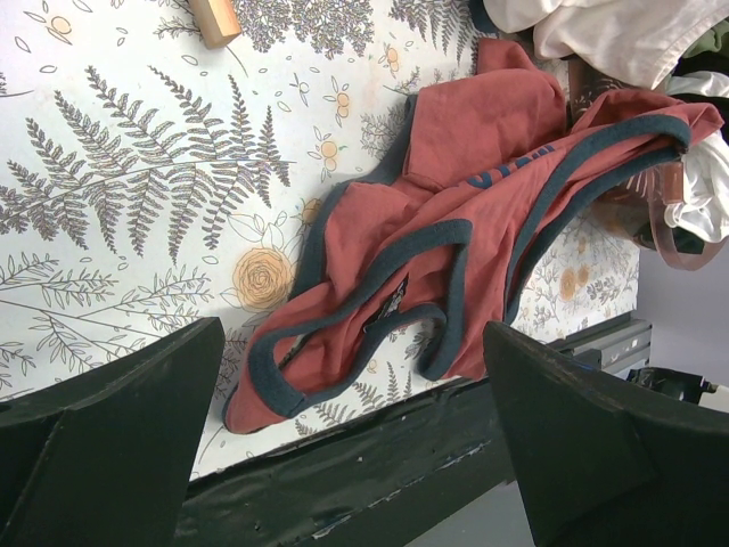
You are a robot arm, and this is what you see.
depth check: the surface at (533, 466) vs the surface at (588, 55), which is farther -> The surface at (588, 55).
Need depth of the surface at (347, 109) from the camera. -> Approximately 0.309 metres.
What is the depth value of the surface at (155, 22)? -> Approximately 0.227 metres.
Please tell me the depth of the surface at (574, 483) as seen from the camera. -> Approximately 0.088 metres.
